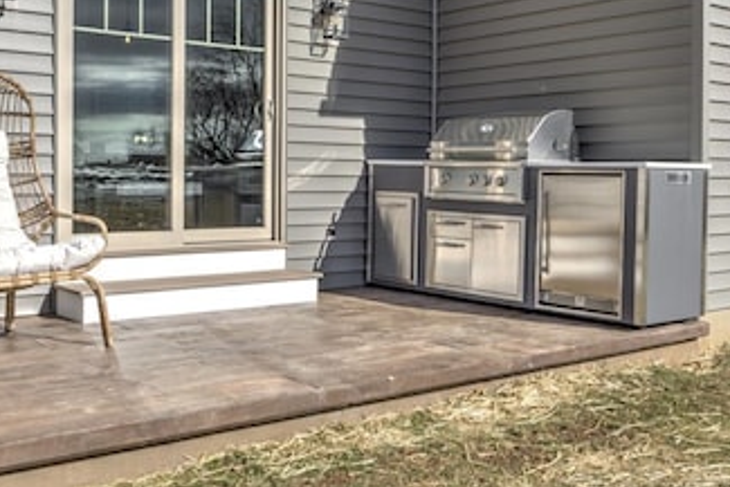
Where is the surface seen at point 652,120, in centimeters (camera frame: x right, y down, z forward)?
(166, -72, 526)

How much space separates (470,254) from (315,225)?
1089 mm

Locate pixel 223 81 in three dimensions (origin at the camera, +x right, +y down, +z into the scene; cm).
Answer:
(-89, -101, 548)

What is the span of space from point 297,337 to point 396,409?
0.84 m

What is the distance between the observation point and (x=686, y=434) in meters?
3.65

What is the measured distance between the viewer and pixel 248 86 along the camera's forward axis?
563 centimetres

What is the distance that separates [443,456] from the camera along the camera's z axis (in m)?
3.19

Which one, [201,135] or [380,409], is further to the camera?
[201,135]

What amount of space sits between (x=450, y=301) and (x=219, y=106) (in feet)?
6.17

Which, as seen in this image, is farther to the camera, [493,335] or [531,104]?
[531,104]

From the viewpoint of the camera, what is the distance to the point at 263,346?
405 centimetres

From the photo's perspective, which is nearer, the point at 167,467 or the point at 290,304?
the point at 167,467

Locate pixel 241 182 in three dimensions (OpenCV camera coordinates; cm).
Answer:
(-79, -39, 561)

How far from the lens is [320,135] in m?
5.96

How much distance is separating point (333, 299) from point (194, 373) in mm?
2178

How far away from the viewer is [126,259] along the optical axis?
191 inches

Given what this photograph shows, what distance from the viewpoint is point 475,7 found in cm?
622

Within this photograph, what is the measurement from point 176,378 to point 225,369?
0.24m

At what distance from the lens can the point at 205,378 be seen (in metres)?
3.41

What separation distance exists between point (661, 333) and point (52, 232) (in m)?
3.25

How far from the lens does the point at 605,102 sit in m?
5.48

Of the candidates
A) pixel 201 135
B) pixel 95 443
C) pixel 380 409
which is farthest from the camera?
pixel 201 135

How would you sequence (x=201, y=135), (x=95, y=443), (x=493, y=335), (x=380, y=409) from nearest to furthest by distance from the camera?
(x=95, y=443), (x=380, y=409), (x=493, y=335), (x=201, y=135)
